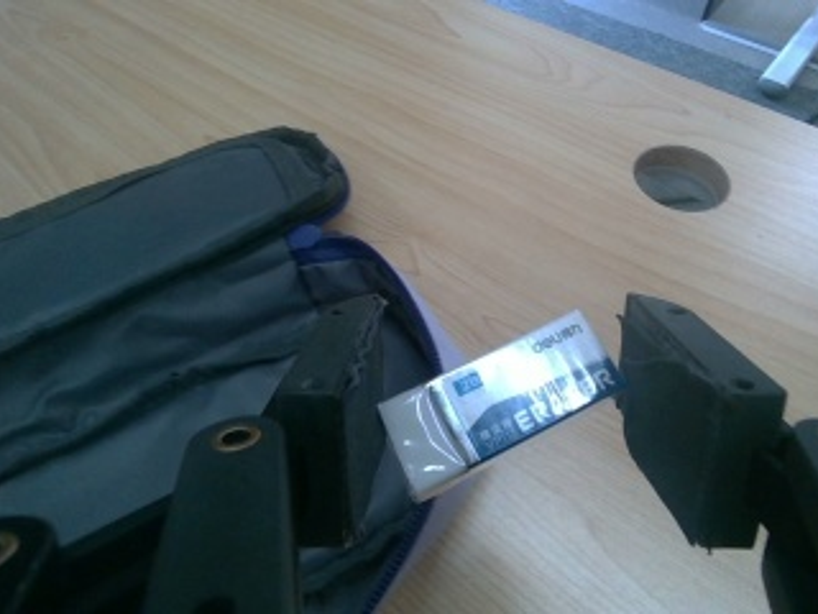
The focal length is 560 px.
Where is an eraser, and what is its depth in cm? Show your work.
Position in the image: (502, 405)
Edge pixels: (396, 454), (606, 355)
Apparent size = sqrt((606 - 396)^2 + (454 - 355)^2) = 232 px
Actual size: about 3.9 cm
Distance from the camera = focal length * actual size / apparent size = 560 * 3.9 / 232 = 9.4 cm
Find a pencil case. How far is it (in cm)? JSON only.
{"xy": [106, 295], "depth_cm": 20.7}
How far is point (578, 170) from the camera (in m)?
0.295
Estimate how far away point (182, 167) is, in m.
0.265
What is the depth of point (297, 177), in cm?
24.4
